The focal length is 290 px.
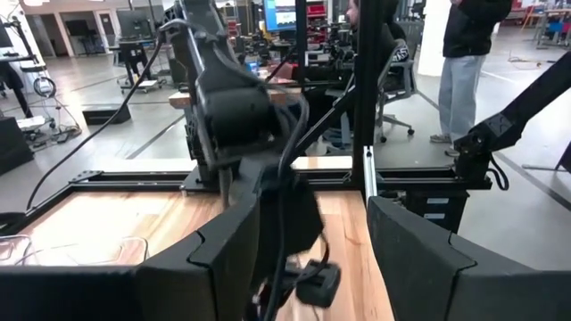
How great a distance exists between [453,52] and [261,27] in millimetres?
1623

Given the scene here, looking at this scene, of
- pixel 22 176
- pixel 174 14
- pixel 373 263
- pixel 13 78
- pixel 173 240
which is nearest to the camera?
pixel 174 14

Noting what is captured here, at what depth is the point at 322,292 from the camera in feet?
0.857

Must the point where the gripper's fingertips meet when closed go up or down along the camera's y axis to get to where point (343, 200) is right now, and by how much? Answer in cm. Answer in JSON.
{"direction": "down", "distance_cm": 6.5}

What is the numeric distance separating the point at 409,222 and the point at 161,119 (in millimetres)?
4385

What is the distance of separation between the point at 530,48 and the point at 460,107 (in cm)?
435.6

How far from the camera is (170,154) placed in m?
2.881

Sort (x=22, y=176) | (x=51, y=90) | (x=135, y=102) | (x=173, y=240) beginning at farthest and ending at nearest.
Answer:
1. (x=135, y=102)
2. (x=51, y=90)
3. (x=22, y=176)
4. (x=173, y=240)

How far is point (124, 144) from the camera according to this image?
324.7 cm

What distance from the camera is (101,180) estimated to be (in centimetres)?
77.7

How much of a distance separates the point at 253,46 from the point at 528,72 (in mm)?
4766

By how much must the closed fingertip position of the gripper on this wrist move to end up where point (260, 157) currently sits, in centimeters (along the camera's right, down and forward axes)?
(-3.3, -2.3, 13.3)

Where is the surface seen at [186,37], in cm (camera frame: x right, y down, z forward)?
(-12.2, -15.2, 34.9)

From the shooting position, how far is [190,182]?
70.9 cm

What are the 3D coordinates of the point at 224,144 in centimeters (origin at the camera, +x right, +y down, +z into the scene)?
(-5.7, -1.6, 26.3)

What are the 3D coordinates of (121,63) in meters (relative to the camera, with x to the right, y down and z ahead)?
(-2.449, -1.463, 4.234)

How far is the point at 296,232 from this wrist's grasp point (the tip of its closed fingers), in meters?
0.114

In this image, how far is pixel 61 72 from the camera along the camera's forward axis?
17.117 feet

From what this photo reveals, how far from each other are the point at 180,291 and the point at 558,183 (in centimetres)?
316.4

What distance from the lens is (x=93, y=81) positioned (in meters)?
4.928

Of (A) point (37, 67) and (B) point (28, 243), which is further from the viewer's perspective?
(A) point (37, 67)

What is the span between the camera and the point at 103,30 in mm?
4984

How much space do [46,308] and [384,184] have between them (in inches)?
26.82

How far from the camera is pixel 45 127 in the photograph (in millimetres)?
3571

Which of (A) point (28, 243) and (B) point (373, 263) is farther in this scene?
(A) point (28, 243)

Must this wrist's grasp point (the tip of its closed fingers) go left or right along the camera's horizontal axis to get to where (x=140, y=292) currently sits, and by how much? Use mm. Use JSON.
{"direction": "left", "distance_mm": 28}

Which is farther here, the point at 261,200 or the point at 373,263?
the point at 373,263
